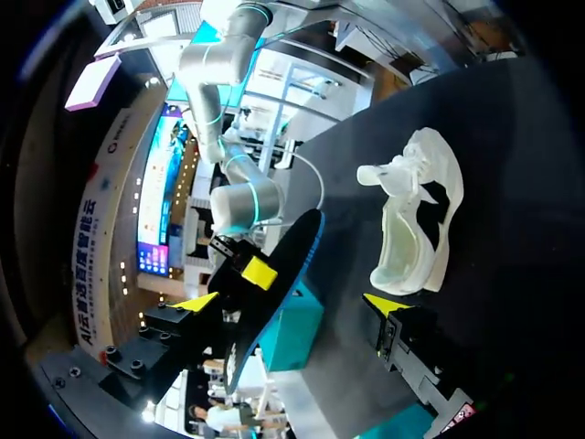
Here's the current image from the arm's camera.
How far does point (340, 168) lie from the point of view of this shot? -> 61.5 centimeters.
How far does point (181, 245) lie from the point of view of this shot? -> 611.3 centimeters.
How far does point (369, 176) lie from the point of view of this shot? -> 24.4 centimeters.
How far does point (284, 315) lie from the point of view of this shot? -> 52.0 centimeters.
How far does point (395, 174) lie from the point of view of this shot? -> 21.9 centimeters.
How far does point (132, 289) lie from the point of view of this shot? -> 518.8 centimeters.
